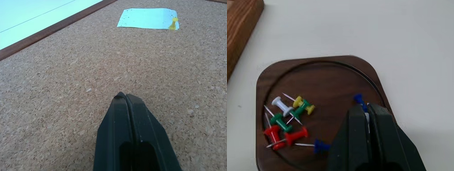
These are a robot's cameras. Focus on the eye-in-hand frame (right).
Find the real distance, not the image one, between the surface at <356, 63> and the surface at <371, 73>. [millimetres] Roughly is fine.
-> 17 mm
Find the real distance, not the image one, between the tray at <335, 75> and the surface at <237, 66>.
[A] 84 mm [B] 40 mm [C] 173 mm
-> A
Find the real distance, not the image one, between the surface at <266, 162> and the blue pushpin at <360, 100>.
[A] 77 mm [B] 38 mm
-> A
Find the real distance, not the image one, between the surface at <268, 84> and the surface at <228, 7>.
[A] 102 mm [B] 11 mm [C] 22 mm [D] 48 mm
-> A
